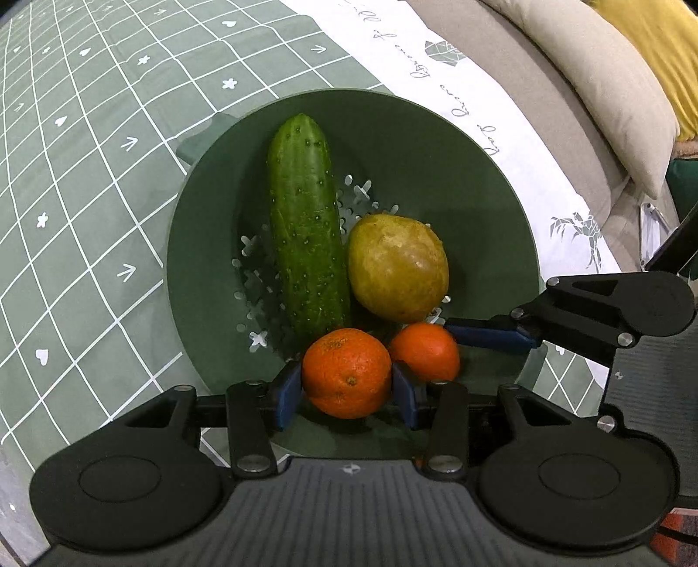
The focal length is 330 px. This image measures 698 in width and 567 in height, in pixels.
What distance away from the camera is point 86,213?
181mm

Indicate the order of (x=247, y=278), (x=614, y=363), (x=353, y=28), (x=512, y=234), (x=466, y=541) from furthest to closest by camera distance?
(x=353, y=28) → (x=247, y=278) → (x=512, y=234) → (x=614, y=363) → (x=466, y=541)

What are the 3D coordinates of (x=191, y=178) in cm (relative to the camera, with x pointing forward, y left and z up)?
(12.9, 7.3, 5.1)

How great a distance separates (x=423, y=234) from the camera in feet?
0.582

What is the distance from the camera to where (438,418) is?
8.1 centimetres

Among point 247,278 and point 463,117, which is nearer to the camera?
point 247,278

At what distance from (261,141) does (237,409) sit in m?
0.135

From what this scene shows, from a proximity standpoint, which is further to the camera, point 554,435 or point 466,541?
point 554,435

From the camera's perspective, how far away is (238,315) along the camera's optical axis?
0.628ft

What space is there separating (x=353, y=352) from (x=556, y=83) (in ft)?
1.689

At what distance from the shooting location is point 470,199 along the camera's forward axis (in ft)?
0.649

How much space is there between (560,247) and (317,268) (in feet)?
0.875

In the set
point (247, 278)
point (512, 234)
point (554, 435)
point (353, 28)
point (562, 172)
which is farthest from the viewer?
point (562, 172)

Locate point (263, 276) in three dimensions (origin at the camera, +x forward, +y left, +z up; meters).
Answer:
(0.208, 0.057, 0.010)

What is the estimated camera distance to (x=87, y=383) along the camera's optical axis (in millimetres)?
164

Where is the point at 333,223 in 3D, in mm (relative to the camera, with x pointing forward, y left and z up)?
(168, 9, 36)

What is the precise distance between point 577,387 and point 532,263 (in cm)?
19.9

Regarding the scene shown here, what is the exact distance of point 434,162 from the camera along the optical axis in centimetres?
19.5

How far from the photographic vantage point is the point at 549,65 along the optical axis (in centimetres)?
35.3

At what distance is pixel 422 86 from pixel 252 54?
170mm

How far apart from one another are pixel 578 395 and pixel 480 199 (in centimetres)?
24.1

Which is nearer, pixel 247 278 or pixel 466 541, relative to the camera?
pixel 466 541

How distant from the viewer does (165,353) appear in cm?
18.4
